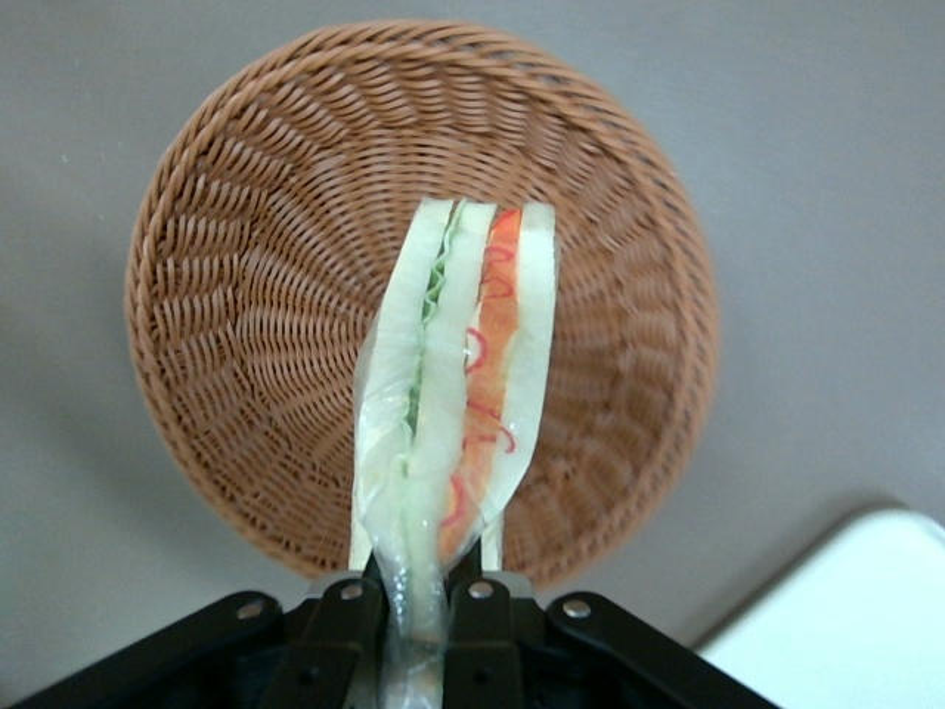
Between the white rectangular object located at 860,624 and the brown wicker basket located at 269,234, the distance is 41.9 centimetres.
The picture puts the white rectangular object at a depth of 34.9 centimetres.
